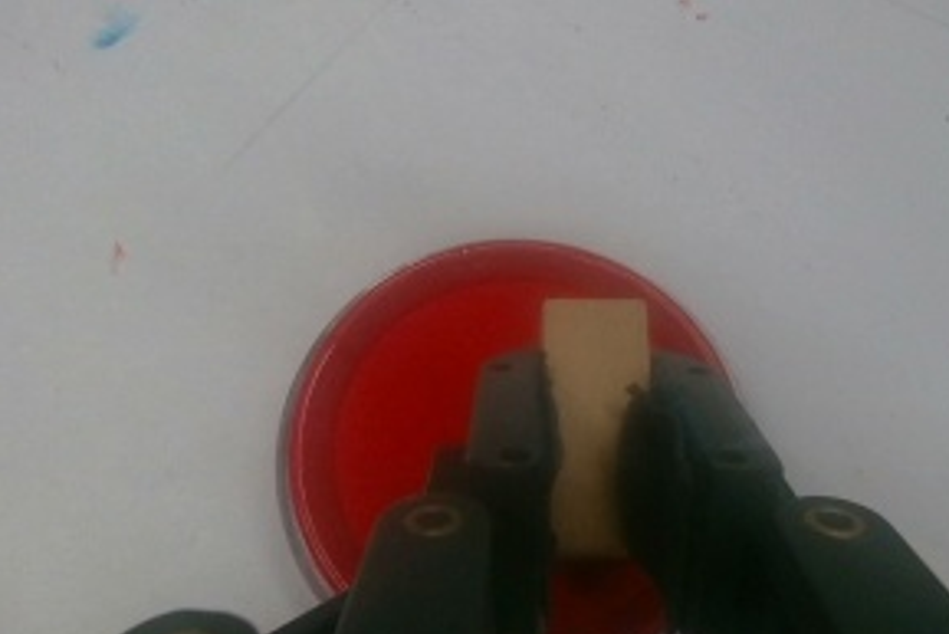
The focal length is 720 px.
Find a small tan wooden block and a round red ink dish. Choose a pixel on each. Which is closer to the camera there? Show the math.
Small tan wooden block: pixel (595, 330), depth ≈ 9.6 cm
Round red ink dish: pixel (451, 313), depth ≈ 12.7 cm
Depths: 9.6 < 12.7
Closer: small tan wooden block
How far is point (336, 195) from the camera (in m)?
0.151
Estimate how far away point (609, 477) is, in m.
0.093
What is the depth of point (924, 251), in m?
0.154
